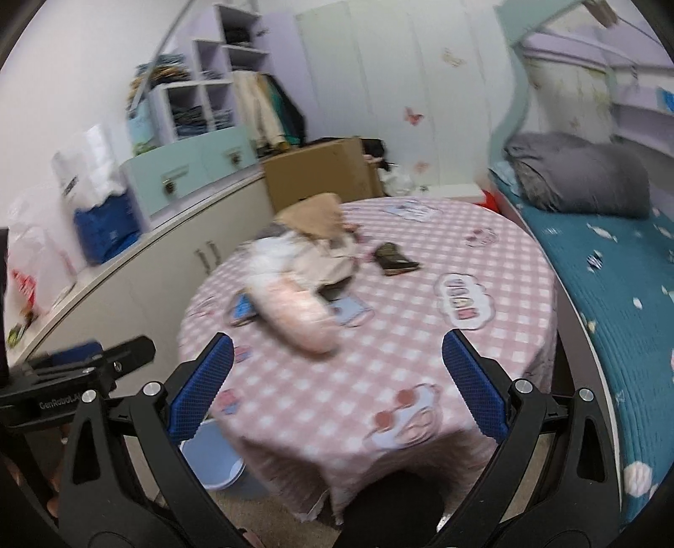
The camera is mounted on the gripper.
Q: What distance separates the surface at (216, 103) from the camera?
A: 1.177 metres
Q: Which has the lower depth value, the surface at (281, 432) or the surface at (385, 305)?
A: the surface at (281, 432)
Q: Is the surface at (524, 305) or the surface at (493, 409) the nearer one?
A: the surface at (493, 409)
Q: How far into the scene is the surface at (440, 74), counting from the camera?
A: 1.272 metres
